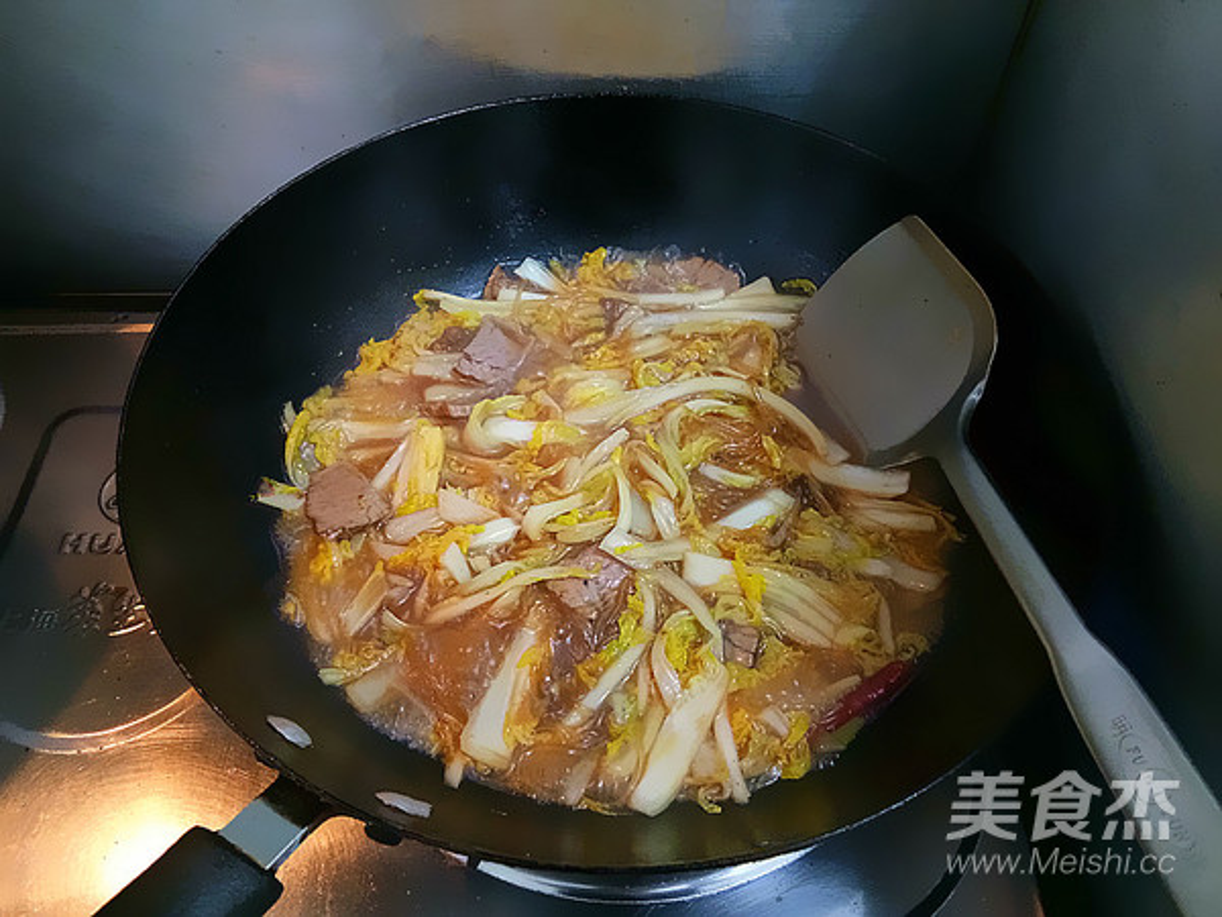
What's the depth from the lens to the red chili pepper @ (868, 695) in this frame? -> 16.0 inches
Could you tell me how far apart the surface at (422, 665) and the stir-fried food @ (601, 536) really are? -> 3.0 inches
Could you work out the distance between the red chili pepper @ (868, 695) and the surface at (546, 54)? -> 10.3 inches
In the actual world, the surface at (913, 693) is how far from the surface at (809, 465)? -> 3.7 inches
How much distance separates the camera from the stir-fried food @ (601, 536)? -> 17.2 inches
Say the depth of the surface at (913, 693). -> 16.0 inches
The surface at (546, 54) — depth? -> 18.3 inches
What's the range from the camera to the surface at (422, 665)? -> 16.4 inches
